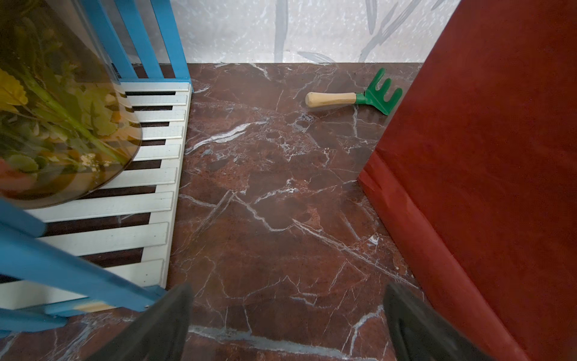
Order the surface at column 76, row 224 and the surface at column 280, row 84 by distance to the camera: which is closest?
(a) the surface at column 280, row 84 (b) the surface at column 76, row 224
(b) the surface at column 76, row 224
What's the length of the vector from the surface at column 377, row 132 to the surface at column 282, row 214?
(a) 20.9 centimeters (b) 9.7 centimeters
(a) 20.9 centimeters
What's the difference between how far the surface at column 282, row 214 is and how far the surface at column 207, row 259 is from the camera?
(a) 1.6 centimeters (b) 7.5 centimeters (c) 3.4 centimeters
(c) 3.4 centimeters
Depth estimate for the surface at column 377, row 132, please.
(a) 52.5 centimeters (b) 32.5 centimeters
(b) 32.5 centimeters
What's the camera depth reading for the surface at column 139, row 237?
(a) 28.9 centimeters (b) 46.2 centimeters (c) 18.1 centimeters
(c) 18.1 centimeters
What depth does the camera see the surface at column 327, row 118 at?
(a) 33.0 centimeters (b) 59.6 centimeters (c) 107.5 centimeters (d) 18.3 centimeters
(a) 33.0 centimeters
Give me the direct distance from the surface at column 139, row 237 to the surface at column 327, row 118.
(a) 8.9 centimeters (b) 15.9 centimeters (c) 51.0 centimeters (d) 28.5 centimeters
(d) 28.5 centimeters
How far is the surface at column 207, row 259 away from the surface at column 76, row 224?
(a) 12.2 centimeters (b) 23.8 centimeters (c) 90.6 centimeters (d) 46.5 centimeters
(a) 12.2 centimeters
